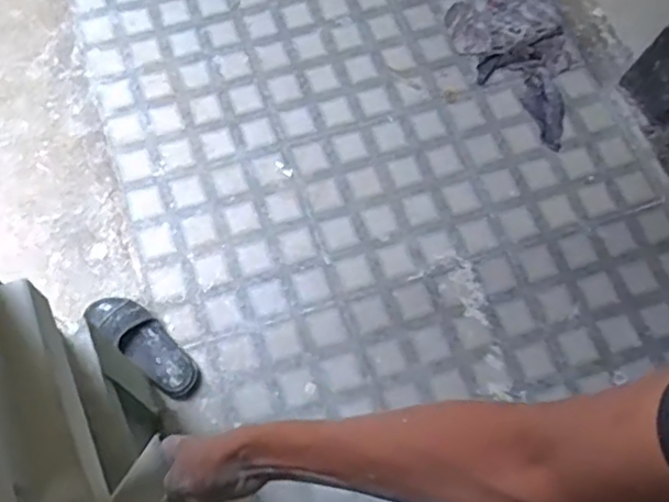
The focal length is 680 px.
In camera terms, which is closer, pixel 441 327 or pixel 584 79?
pixel 441 327

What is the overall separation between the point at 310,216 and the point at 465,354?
46.1 cm

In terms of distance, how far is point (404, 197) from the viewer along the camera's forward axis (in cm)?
164.8

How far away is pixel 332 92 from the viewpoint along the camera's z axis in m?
1.73

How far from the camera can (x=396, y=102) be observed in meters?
1.72

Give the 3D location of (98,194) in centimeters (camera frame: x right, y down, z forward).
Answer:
(-54.9, -13.0, 154.6)

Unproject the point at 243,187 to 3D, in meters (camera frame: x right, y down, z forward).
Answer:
(-0.215, -0.150, 1.593)

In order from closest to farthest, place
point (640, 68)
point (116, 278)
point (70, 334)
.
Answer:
point (70, 334), point (116, 278), point (640, 68)

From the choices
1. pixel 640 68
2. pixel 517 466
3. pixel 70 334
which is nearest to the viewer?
pixel 517 466

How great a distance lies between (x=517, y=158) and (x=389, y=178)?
0.32 meters

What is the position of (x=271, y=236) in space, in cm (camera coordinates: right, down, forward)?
(-14.4, -3.3, 156.0)

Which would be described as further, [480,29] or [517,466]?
[480,29]

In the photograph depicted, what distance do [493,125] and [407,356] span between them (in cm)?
62.6

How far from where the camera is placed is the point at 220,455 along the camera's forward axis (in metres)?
0.57

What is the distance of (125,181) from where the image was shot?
155.7cm

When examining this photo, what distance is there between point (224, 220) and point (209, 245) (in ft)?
0.23

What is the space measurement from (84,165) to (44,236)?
0.20 metres

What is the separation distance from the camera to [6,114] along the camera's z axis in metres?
1.58

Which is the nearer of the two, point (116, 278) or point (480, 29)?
point (116, 278)

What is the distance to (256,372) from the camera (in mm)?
1453

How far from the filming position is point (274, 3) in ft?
5.79

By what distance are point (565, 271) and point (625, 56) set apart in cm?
64.9

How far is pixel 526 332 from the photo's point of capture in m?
1.55
